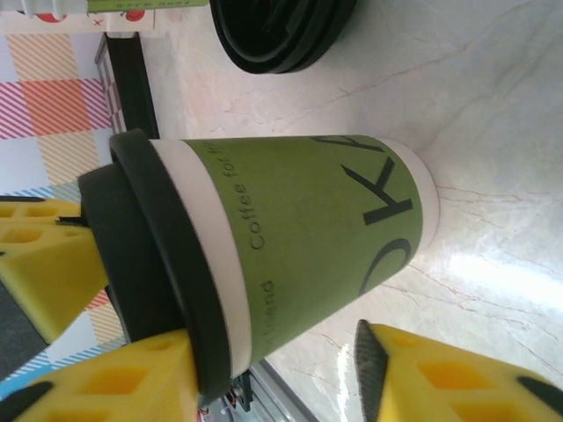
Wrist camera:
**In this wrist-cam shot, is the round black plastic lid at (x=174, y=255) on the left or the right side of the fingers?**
left

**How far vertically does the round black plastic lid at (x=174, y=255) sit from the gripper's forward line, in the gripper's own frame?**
2.9cm up

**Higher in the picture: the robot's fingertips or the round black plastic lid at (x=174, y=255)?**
the round black plastic lid at (x=174, y=255)

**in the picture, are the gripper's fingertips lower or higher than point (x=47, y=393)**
higher

